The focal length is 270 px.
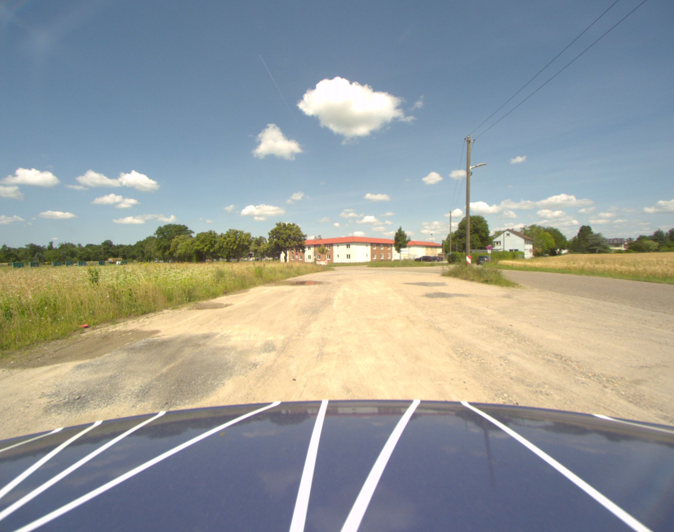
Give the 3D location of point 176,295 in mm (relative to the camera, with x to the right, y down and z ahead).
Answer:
(-6076, 1110, 9975)

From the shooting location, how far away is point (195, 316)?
305 inches

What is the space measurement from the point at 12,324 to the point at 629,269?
2408cm

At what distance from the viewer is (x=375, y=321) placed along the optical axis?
6.93 meters

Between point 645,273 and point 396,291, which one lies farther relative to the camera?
point 645,273

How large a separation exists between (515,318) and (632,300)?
14.9 feet

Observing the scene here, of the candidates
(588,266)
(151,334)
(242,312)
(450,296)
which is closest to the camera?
(151,334)

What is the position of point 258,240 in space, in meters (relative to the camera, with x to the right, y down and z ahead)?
(-20.08, -6.39, 67.35)

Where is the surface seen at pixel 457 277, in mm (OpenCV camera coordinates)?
(6905, 629, 16039)

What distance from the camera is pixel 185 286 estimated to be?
10.3 m

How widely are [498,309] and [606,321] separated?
2.16 metres

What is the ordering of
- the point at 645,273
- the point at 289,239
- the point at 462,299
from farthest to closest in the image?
the point at 289,239
the point at 645,273
the point at 462,299

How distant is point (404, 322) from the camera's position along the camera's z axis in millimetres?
6693

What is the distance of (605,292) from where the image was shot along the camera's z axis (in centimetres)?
993

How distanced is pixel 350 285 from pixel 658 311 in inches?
437

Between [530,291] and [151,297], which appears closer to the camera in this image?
[151,297]

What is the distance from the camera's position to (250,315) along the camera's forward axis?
7.94 metres

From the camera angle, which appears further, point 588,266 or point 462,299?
point 588,266

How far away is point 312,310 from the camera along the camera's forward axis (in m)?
8.37

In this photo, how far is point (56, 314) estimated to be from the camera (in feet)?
20.2

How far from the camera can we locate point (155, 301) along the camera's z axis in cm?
838

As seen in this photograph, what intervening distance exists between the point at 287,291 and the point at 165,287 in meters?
5.47

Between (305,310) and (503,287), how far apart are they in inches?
349
